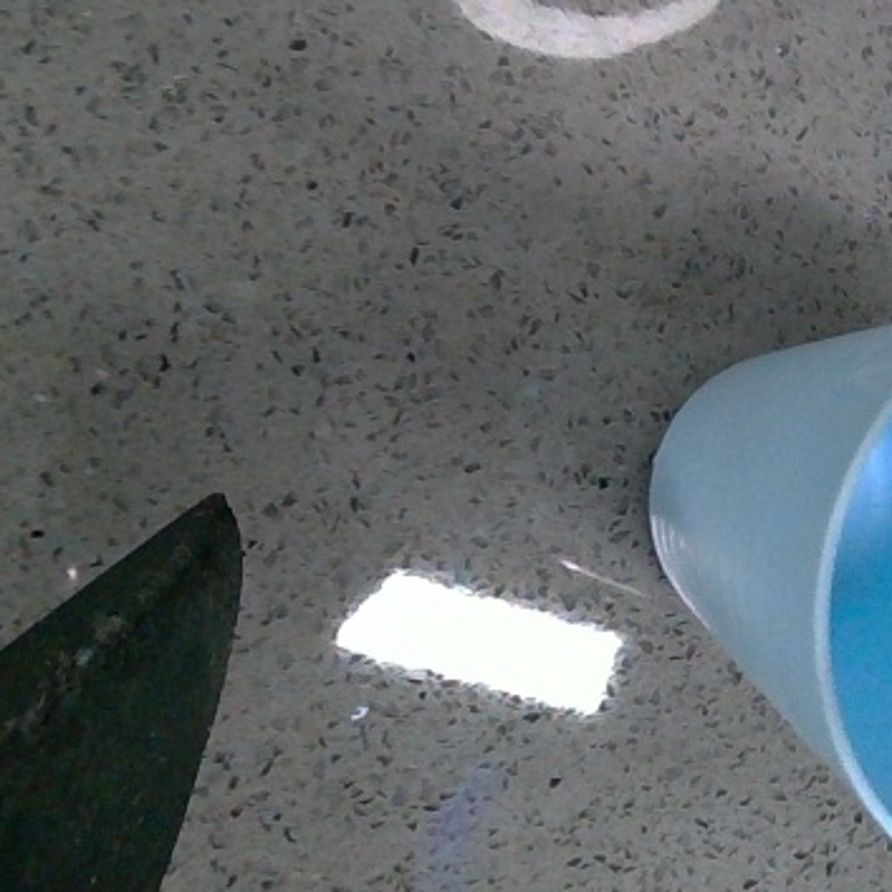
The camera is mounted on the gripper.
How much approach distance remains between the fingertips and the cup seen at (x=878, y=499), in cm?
about 8.3 cm
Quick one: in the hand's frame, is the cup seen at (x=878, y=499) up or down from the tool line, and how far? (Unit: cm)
5.6 cm down
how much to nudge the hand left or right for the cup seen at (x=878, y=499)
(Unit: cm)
5.5 cm right
